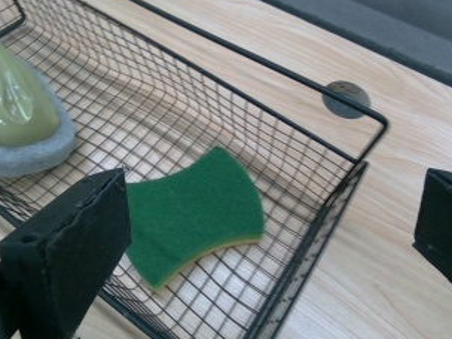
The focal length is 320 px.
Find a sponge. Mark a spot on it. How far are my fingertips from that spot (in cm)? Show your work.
Where the fingertips would meet: at (270, 179), depth ~ 11.2 cm
Sponge: at (195, 208), depth ~ 22.5 cm
Forward = object depth - fingertip depth = 22.5 - 11.2 = 11.3 cm
Right of the fingertips ~ -4.3 cm
Down from the fingertips ~ 2.7 cm
Distance = sqrt(forward**2 + right**2 + down**2) = sqrt(11.3**2 + (-4.3)**2 + 2.7**2) = 12.4 cm
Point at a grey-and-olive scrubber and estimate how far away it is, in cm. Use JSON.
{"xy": [3, 115], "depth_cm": 22.4}
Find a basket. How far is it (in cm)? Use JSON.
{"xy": [153, 110], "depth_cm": 29.9}
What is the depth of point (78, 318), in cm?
6.6
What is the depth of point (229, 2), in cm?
38.7
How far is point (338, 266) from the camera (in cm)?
24.0
